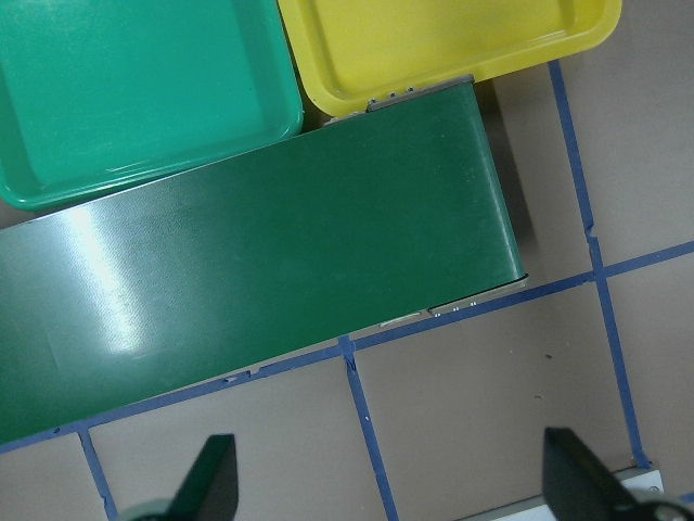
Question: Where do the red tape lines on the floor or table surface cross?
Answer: The tape is blue, not red; lines cross near the right side.

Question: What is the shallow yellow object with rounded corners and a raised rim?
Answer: It is a plastic tray.

Question: farther from camera: point (x=84, y=401) or point (x=653, y=119)?
Answer: point (x=653, y=119)

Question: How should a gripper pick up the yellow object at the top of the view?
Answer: Grip it by its raised rim and keep it level while lifting.

Question: What's the distance to the green tray at pixel (x=140, y=97) from the camera position (centimeters)? Just the number.
Answer: 41.6

